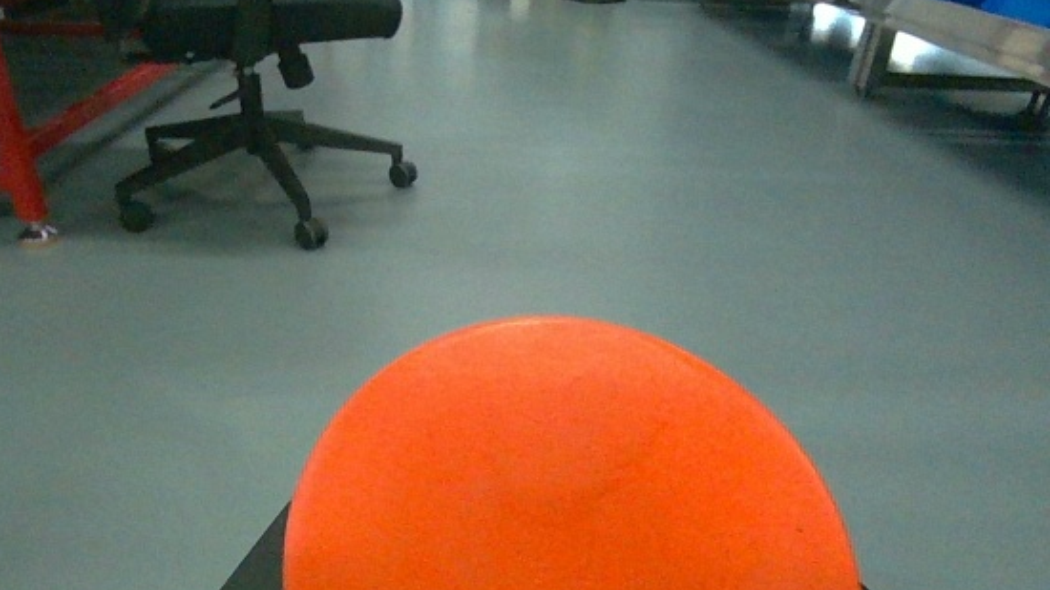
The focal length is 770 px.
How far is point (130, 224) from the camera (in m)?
1.513
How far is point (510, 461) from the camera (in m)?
0.065
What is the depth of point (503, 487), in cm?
6.4
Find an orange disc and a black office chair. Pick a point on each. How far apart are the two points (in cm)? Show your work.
Orange disc: pixel (575, 547), depth ~ 6.2 cm
Black office chair: pixel (256, 31), depth ~ 131.0 cm
Difference in the image plane ~ 62.5 cm
Depth difference = 131.0 - 6.2 = 124.8 cm
Total distance = sqrt(difference in the image plane**2 + depth difference**2) = sqrt(62.5**2 + 124.8**2) = 139.6 cm
